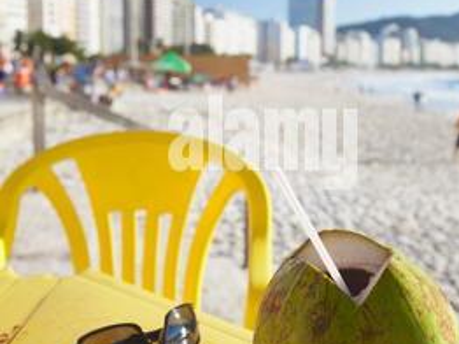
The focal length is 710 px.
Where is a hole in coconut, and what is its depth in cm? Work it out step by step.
Location: (351, 260)
Endpoints: (307, 241), (382, 272)
Size in pixels = sqrt((382 - 307)^2 + (272 - 241)^2) = 81 px
True size: about 6.3 cm
Distance = focal length * true size / size in pixels = 710 * 6.3 / 81 = 55.2 cm
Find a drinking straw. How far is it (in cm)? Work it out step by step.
Location: (310, 230)
Endpoints: (275, 167), (353, 299)
Size in pixels = sqrt((353 - 275)^2 + (299 - 167)^2) = 153 px
True size: about 10.9 cm
Distance = focal length * true size / size in pixels = 710 * 10.9 / 153 = 50.6 cm
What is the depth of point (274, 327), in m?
0.53
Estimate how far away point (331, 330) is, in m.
0.49
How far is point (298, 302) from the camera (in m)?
0.51
